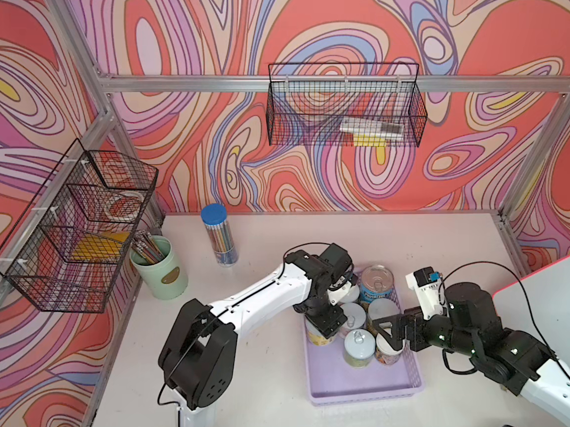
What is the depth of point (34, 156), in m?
0.72
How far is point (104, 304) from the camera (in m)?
0.68
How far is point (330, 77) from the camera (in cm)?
90.5
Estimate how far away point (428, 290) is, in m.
0.67
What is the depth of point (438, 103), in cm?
98.1
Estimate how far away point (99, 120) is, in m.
0.93
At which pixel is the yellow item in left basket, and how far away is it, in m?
(101, 245), 0.723 m
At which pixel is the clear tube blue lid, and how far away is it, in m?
(214, 217), 0.944 m
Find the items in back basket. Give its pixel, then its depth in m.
(366, 132), 0.922 m
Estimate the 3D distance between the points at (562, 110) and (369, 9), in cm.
57.2
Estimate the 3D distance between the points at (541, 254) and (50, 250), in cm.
125.2
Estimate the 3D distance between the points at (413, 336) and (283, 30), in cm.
73.0
